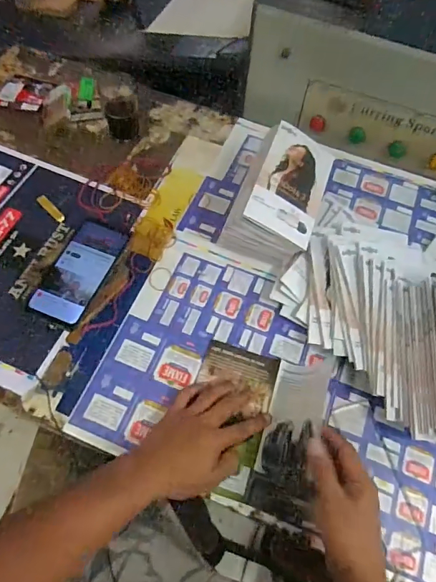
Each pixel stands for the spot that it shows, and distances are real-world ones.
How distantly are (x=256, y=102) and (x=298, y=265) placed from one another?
366 millimetres

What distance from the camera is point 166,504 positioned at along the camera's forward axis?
0.564 m

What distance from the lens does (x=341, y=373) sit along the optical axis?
0.575 meters

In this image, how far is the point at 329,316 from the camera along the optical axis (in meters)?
0.581

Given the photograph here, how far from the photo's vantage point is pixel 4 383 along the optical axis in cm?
55.3

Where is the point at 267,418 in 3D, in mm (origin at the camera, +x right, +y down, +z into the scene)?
(60, 156, 530)

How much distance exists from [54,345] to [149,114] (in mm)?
457

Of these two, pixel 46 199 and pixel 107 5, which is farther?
pixel 107 5

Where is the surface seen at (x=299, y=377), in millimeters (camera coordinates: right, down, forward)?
(106, 112, 561)

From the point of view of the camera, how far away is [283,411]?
0.543m

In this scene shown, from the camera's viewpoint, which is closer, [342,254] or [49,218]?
[342,254]

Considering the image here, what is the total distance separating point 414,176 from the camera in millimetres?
742

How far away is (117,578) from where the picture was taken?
457 mm

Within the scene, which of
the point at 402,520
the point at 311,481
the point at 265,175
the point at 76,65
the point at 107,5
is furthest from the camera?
the point at 107,5

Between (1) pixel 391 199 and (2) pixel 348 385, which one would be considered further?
(1) pixel 391 199

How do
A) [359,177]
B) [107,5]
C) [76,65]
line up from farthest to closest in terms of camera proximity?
1. [107,5]
2. [76,65]
3. [359,177]

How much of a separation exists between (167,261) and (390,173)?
1.400 ft

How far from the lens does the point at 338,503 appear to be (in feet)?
1.374

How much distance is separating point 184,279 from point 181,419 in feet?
0.673

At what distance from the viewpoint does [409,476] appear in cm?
52.7

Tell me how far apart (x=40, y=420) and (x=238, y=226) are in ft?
1.163

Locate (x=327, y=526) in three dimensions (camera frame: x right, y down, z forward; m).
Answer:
(0.104, 0.223, 0.416)

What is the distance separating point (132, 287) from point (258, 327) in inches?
7.38
